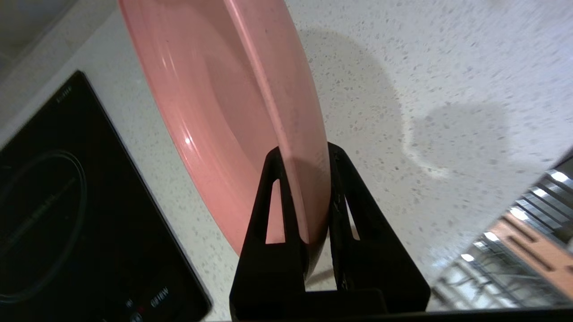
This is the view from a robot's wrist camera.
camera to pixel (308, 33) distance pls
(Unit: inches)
11.9
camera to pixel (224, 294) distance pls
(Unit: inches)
10.0
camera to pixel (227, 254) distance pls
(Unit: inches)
10.4
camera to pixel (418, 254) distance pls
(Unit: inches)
8.1
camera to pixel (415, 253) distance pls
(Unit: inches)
8.2
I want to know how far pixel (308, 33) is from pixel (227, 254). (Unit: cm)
23.5
